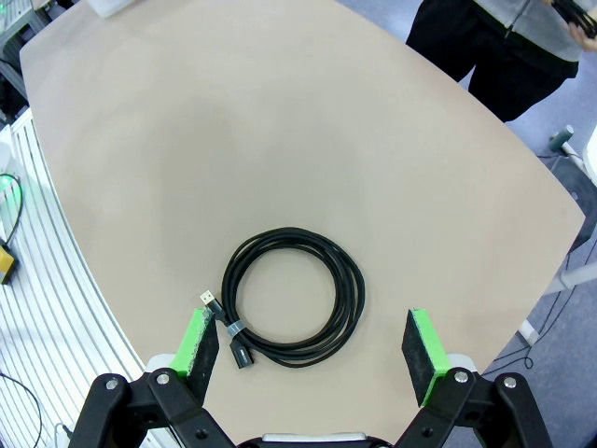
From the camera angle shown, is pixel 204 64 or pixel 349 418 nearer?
pixel 349 418

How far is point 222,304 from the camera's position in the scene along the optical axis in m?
0.367

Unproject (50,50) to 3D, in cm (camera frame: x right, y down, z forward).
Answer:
(-59.9, -43.3, 57.0)

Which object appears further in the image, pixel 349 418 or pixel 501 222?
pixel 501 222

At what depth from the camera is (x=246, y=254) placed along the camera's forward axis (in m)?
0.380

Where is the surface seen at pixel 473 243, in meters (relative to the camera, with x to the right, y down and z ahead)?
(0.215, 0.015, 0.384)

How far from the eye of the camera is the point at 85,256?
404 mm

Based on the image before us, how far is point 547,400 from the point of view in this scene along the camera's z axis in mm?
1029

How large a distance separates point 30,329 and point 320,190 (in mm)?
640

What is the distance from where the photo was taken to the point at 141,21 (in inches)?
22.03

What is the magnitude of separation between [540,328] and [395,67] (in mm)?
1262

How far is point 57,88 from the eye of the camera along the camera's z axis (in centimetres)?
51.9

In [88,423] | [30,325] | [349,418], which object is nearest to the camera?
[88,423]

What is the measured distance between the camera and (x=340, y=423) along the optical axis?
1.081 ft

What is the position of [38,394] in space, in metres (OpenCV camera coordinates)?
(-0.524, 0.327, 0.475)

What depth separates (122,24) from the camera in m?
0.563

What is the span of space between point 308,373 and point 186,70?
48.7 centimetres

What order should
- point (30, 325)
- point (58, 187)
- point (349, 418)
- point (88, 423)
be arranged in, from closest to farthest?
point (88, 423) → point (349, 418) → point (58, 187) → point (30, 325)

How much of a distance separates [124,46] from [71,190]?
12.47 inches

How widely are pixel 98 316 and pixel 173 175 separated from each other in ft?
1.019

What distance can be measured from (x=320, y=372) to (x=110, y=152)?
0.429 metres

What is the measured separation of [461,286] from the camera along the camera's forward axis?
0.370 metres

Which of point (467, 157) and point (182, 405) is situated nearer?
point (182, 405)
